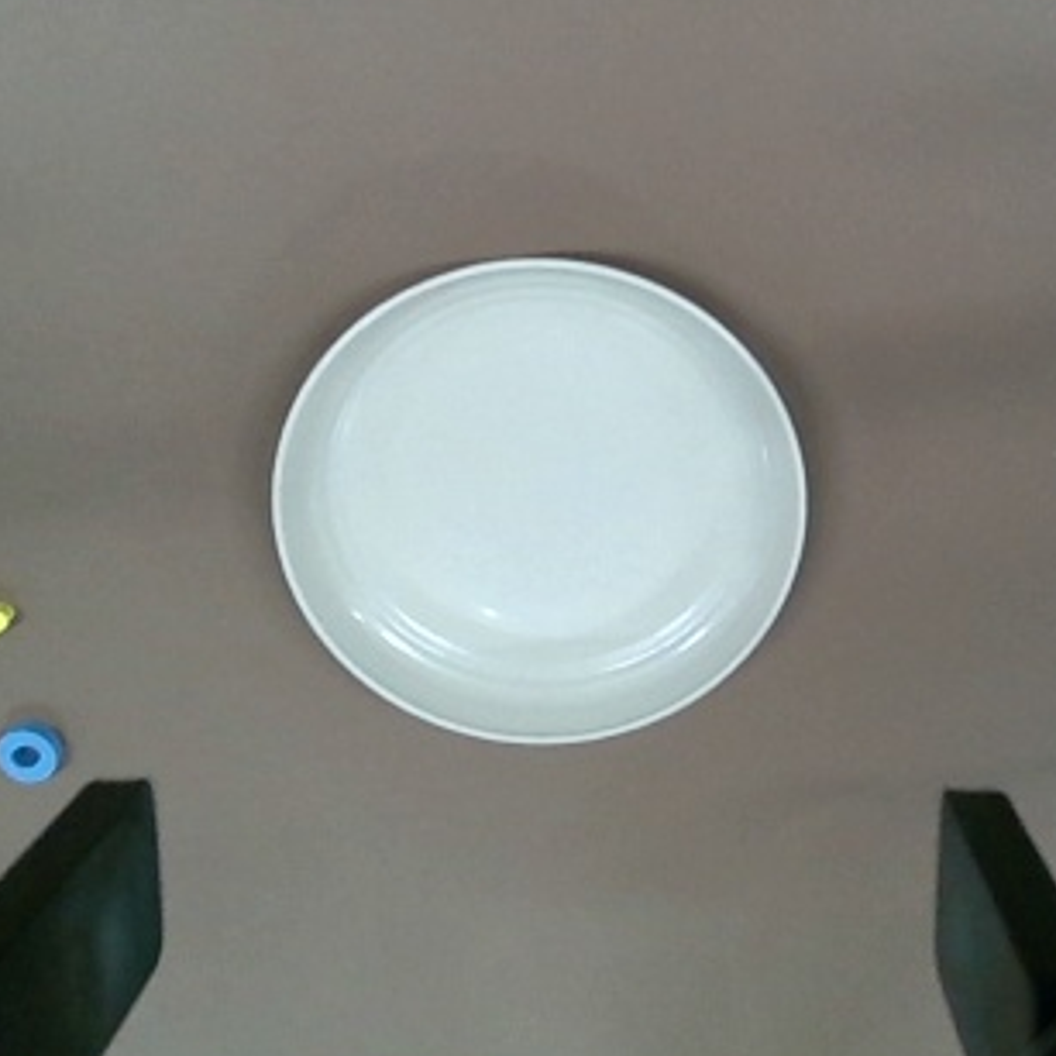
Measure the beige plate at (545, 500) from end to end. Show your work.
Physical size ≈ 19.8 cm
Edges: (273, 502), (806, 502)
Size in the image = 806 − 273 = 533 px
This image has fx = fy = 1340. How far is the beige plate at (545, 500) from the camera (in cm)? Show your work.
Depth = focal length × physical size / size in the image = 1340 × 19.8 / 533 = 49.8 cm
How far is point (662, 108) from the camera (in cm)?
47.1
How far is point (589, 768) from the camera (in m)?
0.557
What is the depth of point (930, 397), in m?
0.508
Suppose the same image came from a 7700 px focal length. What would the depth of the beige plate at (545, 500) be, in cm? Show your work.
Depth = focal length × physical size / size in the image = 7700 × 19.8 / 533 = 286.0 cm
